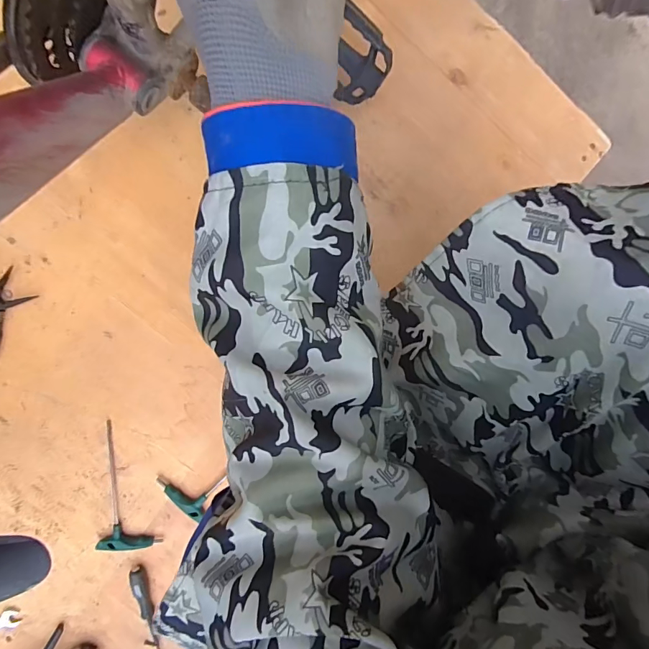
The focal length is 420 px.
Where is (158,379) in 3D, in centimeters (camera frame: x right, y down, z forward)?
(-23.1, 7.8, 57.8)

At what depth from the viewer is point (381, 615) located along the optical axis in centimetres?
22.4

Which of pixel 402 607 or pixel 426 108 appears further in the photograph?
pixel 426 108

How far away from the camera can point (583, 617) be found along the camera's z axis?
0.721 feet

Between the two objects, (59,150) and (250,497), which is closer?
(250,497)

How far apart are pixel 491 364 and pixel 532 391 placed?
1.15 inches

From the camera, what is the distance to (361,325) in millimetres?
232

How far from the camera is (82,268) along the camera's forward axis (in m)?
0.557

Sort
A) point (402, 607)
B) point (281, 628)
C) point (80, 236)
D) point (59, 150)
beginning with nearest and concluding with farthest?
point (281, 628) → point (402, 607) → point (59, 150) → point (80, 236)

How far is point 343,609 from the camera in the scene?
0.203m

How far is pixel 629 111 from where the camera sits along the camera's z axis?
23.69 inches

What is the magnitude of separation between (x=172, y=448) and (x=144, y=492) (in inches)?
2.93

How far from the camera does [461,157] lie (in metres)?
0.571

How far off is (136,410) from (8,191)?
0.341 m

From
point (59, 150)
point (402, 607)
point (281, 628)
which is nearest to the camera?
point (281, 628)

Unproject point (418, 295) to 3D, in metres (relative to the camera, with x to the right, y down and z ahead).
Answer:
(0.068, -0.019, 0.301)

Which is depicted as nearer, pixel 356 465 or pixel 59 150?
pixel 356 465

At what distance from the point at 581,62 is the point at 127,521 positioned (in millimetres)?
905

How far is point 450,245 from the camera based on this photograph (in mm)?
256

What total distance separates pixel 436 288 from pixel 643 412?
5.56 inches

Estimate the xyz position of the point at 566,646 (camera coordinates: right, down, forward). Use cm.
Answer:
(11.6, 15.4, 18.5)

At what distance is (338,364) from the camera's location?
234 millimetres

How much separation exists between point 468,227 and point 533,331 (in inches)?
2.79
